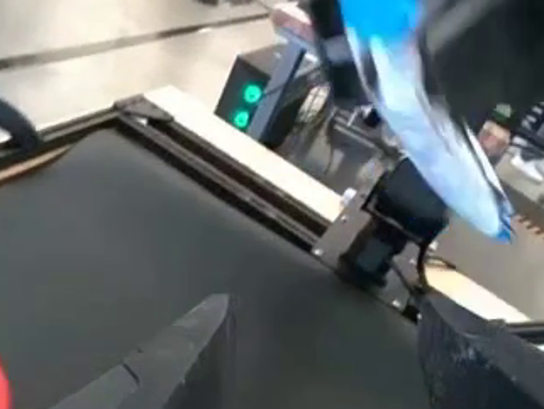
What's the extra depth of the spot at pixel (x=121, y=138) beyond the spot at pixel (x=427, y=192)? No need to be exact. Answer: 5 inches.
Which one is closer to the lens, the spot at pixel (x=133, y=218) or the spot at pixel (x=534, y=263), in this image? Answer: The spot at pixel (x=133, y=218).
Calculate the distance from the spot at pixel (x=195, y=90) to the spot at pixel (x=212, y=126). No need to be exact. Answer: 95 inches.
